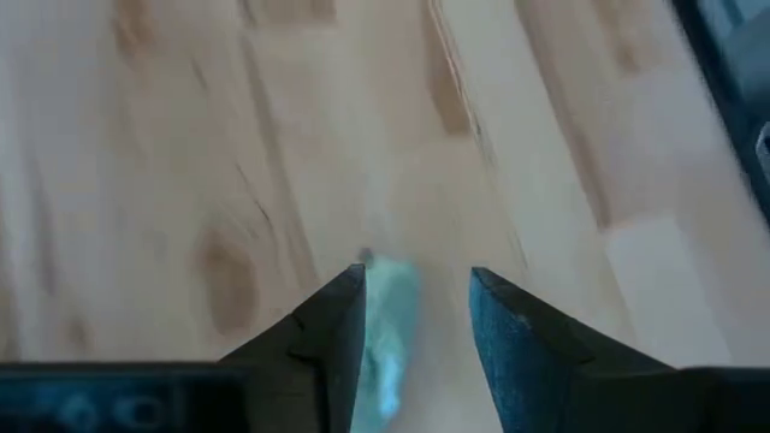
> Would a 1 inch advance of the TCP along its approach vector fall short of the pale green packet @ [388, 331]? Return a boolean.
False
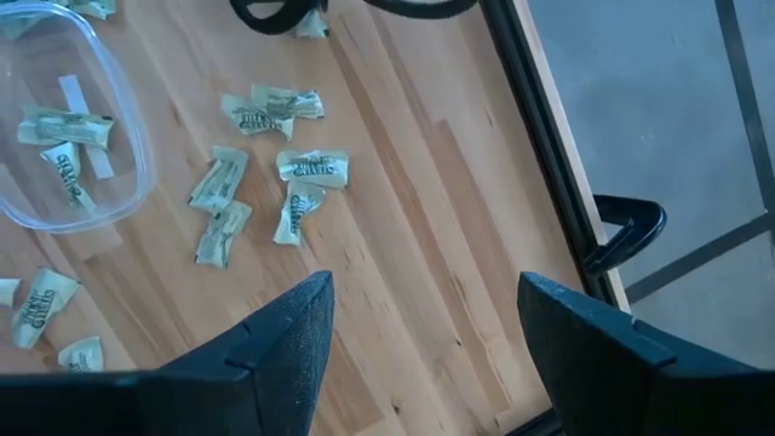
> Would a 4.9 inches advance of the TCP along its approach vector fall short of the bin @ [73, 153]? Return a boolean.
True
